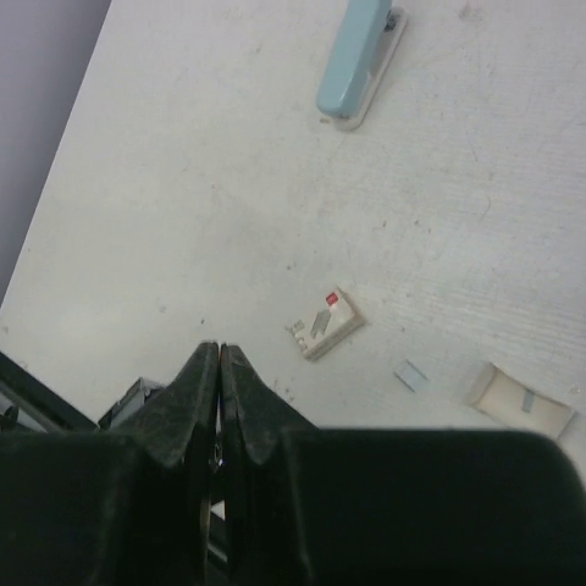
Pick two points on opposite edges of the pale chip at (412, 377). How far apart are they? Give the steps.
Physical size: about 2.0 cm
Edge pixels: (399, 366), (422, 386)
Size in the image = sqrt((422 - 399)^2 + (386 - 366)^2) = 30 px
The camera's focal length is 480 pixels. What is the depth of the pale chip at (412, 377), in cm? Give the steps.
Distance from the camera = focal length * physical size / size in the image = 480 * 2.0 / 30 = 32.0 cm
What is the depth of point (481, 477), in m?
0.03
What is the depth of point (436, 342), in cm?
32.7
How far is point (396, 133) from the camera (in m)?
0.38
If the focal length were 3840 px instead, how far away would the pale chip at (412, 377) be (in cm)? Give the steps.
Distance from the camera = focal length * physical size / size in the image = 3840 * 2.0 / 30 = 256.0 cm
